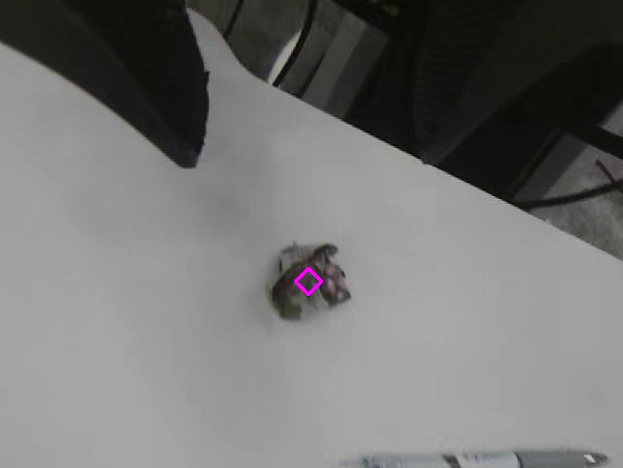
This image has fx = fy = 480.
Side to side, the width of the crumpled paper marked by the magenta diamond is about four centimetres.
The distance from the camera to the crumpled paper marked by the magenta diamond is twenty-six centimetres.
